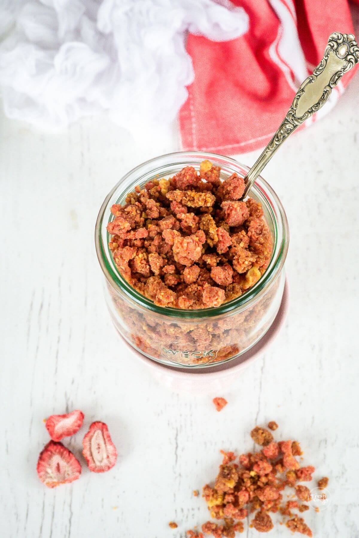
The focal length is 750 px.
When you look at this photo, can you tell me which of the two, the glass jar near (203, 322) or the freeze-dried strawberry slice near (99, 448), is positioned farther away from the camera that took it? the freeze-dried strawberry slice
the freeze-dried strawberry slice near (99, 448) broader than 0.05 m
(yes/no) no
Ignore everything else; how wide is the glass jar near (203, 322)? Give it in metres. 0.091 m
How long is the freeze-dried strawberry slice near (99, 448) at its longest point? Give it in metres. 0.030 m
